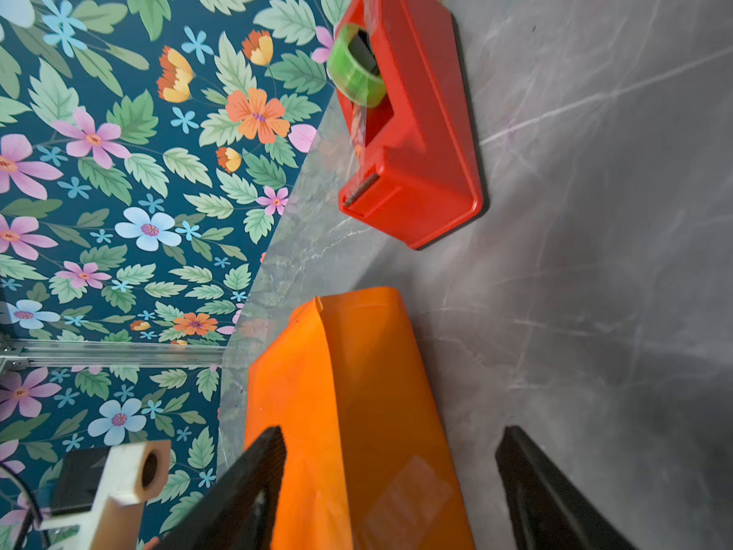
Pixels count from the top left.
From where the camera sits, does point (x=172, y=71) lie nearer than point (x=369, y=58)? (yes/no)
No.
From where the camera sits, does point (x=127, y=288) lie nearer than point (x=314, y=492)? (yes/no)
No.
From where the camera sits, does point (x=63, y=108) lie nearer than point (x=46, y=232)? (yes/no)
Yes.
Straight-line distance, point (x=369, y=58) to point (x=63, y=108) (inches)? No need to be exact. Just the number.
18
From where this photo was taken, how far away is point (x=621, y=156) (inches)? No need to be exact. Just the number.
4
how far point (x=46, y=232) from point (x=172, y=71)
Measure in inches. No need to be exact. Just the number.
13
